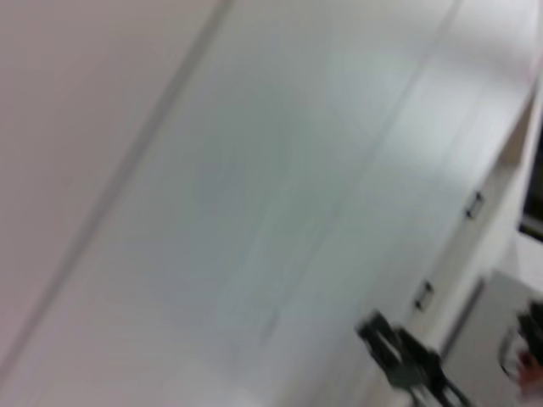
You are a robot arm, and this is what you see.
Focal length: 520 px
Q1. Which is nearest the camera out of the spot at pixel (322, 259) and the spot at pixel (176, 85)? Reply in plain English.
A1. Comparing the spot at pixel (322, 259) with the spot at pixel (176, 85), the nearer to the camera is the spot at pixel (176, 85).

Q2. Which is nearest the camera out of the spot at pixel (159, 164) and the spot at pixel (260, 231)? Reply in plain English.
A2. Comparing the spot at pixel (159, 164) with the spot at pixel (260, 231), the nearer to the camera is the spot at pixel (159, 164).

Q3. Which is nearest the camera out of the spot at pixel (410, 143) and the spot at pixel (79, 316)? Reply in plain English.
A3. Comparing the spot at pixel (410, 143) with the spot at pixel (79, 316), the nearer to the camera is the spot at pixel (79, 316).

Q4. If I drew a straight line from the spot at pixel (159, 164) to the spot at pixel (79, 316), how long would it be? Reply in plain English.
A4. Taking depth into account, the spot at pixel (159, 164) and the spot at pixel (79, 316) are 0.130 m apart.

